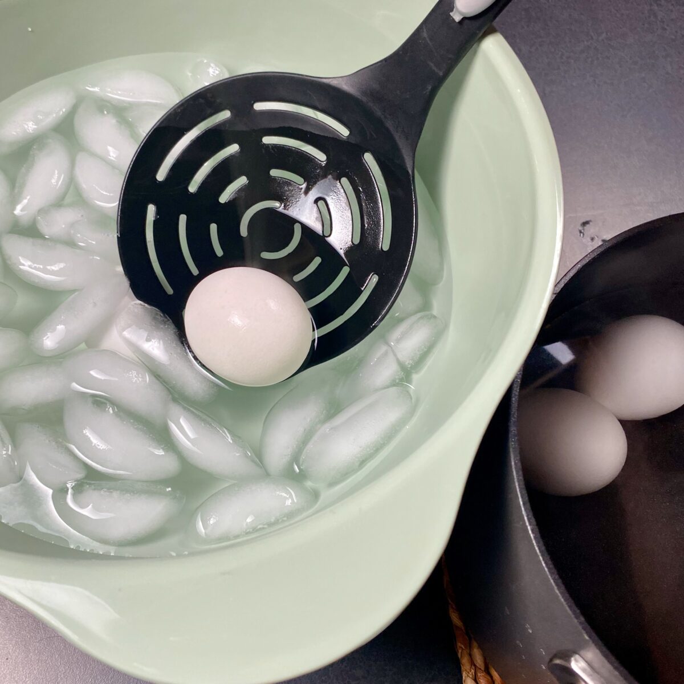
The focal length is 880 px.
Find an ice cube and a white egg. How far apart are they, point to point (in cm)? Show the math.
Ice cube: at (117, 509), depth ≈ 33.3 cm
White egg: at (247, 325), depth ≈ 34.6 cm
Gap in the image plane ≈ 8.5 cm
Depth gap = 34.6 − 33.3 = 1.3 cm
Distance = √(gap in the image plane² + depth gap²) = √(8.5² + 1.3²) = 8.6 cm
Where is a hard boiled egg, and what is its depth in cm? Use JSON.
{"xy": [568, 442], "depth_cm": 37.0}
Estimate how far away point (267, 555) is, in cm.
27.8
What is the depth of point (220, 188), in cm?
37.3
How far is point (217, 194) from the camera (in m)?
0.37
